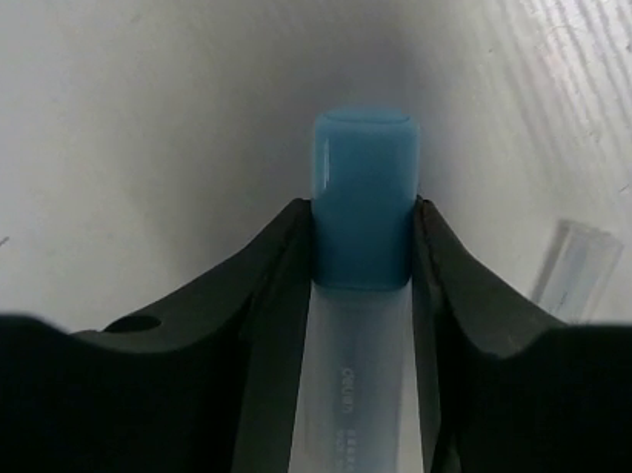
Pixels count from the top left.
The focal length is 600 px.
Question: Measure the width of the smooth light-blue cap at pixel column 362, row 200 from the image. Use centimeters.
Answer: About 2.3 cm.

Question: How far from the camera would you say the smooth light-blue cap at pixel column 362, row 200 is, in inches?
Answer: Its depth is about 5.2 in.

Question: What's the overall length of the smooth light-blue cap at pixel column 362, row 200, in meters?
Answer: About 0.041 m, I think.

